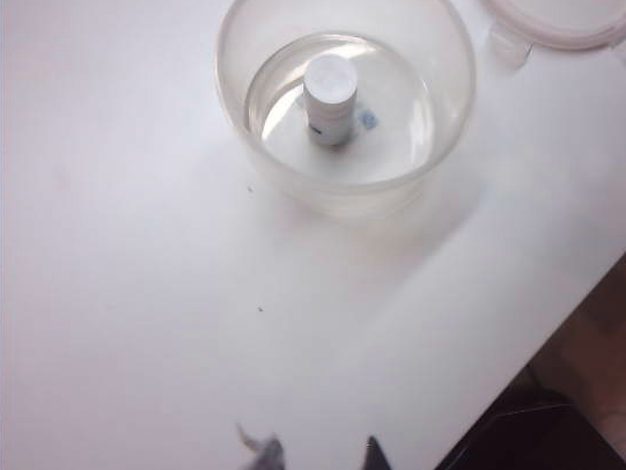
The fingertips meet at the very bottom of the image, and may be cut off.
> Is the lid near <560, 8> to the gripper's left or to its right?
right
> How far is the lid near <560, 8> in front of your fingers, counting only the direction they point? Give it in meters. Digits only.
0.401
